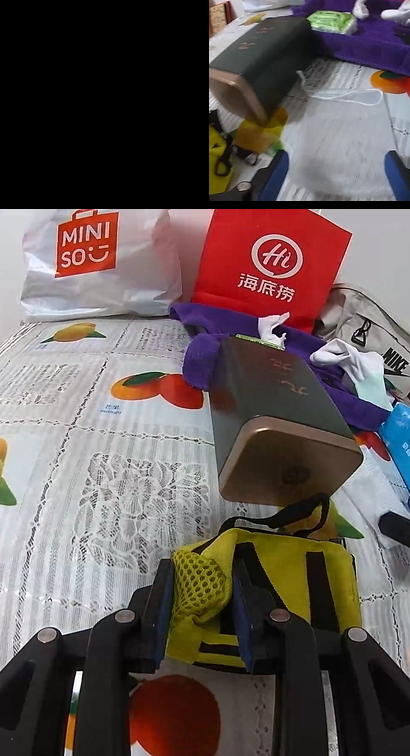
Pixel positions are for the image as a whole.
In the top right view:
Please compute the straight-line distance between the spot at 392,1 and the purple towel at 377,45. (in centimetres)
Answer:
Approx. 20.5 centimetres
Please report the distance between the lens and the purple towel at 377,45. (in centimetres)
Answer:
Approx. 17.5 centimetres
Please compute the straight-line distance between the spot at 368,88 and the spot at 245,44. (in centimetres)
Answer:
Approx. 14.2 centimetres
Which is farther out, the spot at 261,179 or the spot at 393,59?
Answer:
The spot at 393,59
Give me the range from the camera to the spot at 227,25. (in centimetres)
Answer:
Approx. 42.9 centimetres
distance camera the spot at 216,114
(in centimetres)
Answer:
Approx. 17.6 centimetres
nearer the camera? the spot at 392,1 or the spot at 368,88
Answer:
The spot at 368,88
